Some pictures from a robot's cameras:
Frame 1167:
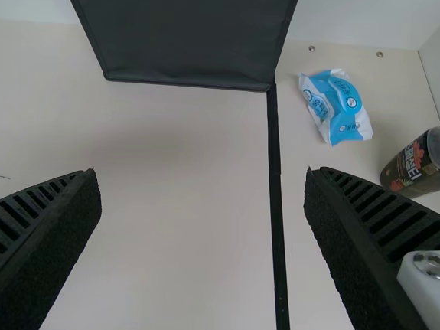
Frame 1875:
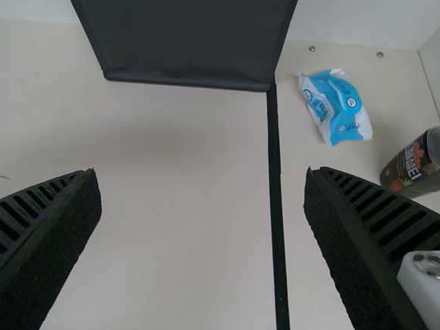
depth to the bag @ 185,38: 17.3 in
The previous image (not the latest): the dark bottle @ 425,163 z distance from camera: 14.7 in
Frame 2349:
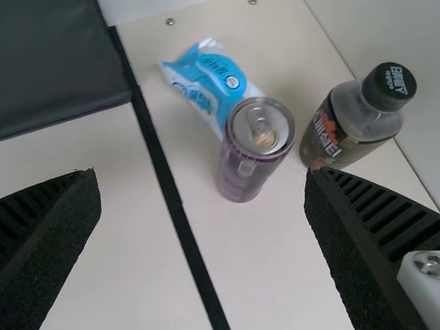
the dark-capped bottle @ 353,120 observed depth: 10.6 in
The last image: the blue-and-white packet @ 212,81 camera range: 13.6 in
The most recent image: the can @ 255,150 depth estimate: 9.1 in
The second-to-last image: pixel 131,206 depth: 17.2 in
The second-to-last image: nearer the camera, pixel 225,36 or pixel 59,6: pixel 225,36
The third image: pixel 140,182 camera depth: 14.5 in
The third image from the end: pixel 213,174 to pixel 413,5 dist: 18.1 in
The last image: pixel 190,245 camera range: 13.7 in
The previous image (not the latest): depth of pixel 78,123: 19.2 in
